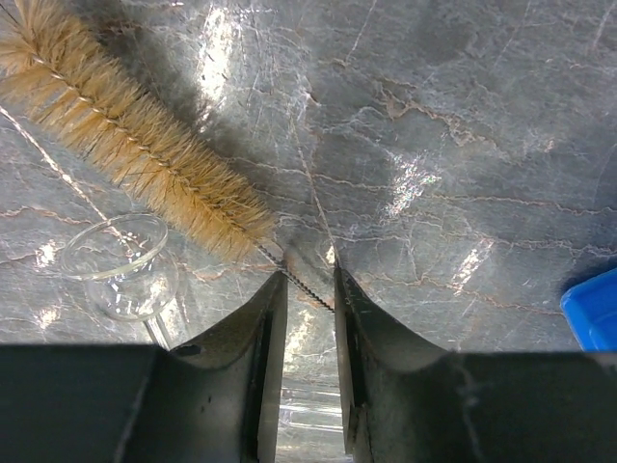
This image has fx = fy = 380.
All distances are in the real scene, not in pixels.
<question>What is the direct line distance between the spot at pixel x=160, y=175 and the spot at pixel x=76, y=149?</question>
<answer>The distance is about 0.023 m.</answer>
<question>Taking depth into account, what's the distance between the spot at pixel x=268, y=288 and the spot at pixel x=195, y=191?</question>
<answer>About 0.038 m, straight-line.</answer>
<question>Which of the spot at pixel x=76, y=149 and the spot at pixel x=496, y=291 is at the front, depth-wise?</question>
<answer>I'd say the spot at pixel x=76, y=149.</answer>
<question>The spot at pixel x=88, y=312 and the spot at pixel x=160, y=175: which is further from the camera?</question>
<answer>the spot at pixel x=88, y=312</answer>
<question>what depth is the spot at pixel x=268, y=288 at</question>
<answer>I'd say 0.121 m.</answer>
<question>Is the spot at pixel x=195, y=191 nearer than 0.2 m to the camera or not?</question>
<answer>yes</answer>
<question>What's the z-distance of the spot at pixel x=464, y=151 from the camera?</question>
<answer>That's 0.123 m.</answer>
